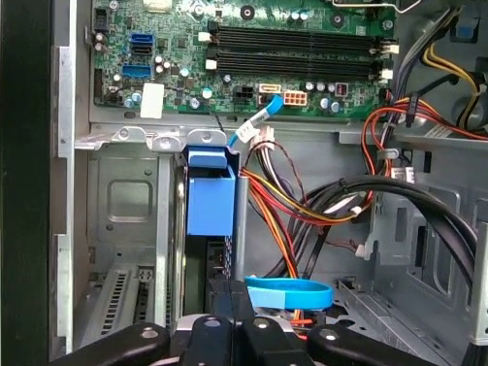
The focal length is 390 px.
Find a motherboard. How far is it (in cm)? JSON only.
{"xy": [215, 12], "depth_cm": 30.3}
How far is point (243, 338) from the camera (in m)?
0.11
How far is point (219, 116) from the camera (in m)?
0.32
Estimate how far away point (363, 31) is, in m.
0.32
